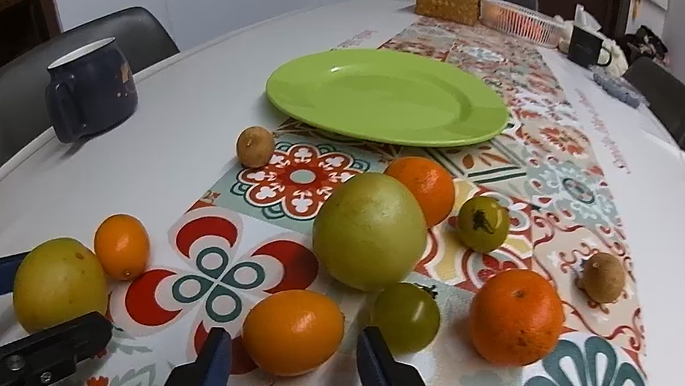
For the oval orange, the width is 3.6 cm.
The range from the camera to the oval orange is 11.2 cm.
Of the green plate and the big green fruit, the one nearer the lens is the big green fruit.
